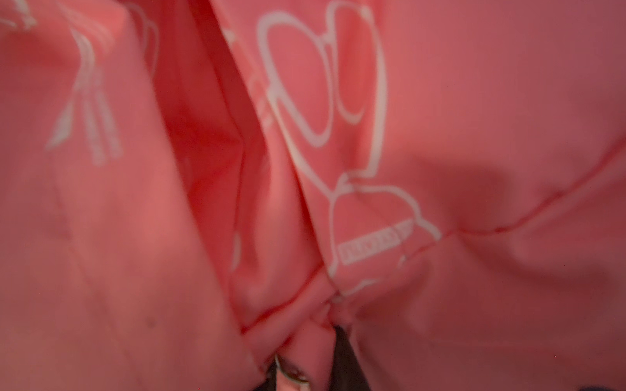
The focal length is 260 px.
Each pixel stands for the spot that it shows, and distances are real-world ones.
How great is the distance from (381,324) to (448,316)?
2.2 cm

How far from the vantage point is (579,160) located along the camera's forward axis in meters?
0.073

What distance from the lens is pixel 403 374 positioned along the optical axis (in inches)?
3.64

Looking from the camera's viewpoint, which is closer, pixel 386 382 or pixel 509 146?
pixel 509 146

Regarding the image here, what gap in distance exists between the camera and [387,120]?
0.248 ft

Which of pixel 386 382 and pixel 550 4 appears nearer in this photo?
pixel 550 4

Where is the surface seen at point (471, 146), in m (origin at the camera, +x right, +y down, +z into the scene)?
(0.043, -0.012, 0.073)

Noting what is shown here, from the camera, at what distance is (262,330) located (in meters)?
0.078

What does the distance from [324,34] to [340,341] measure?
8.6cm

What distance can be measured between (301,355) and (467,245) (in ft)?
0.203

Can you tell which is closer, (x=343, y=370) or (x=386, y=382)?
(x=343, y=370)

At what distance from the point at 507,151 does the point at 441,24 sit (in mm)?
36

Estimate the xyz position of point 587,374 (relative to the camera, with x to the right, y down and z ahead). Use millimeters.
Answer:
(85, 52, 85)

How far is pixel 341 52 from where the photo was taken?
0.074 m

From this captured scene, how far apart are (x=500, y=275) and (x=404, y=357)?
41 mm

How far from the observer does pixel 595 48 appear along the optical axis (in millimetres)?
70

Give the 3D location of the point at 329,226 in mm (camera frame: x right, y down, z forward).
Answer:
(5, 9, 84)

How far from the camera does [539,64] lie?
0.234 ft

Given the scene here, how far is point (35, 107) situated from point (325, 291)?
0.092 m

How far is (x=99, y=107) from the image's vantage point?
0.200ft

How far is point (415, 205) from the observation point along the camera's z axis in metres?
0.087
